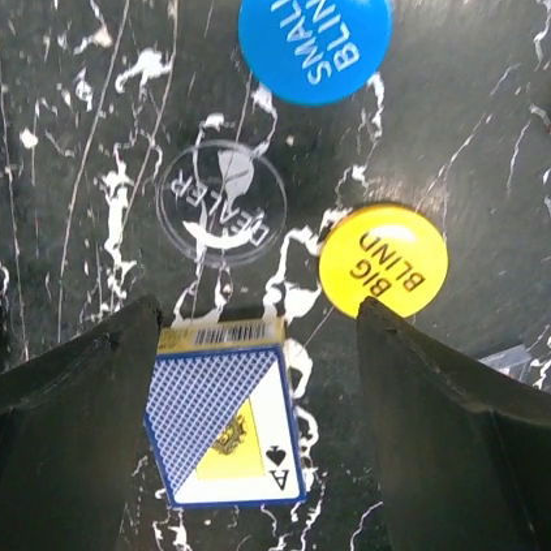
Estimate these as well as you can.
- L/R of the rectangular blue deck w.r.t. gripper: left
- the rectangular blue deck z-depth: 221 mm
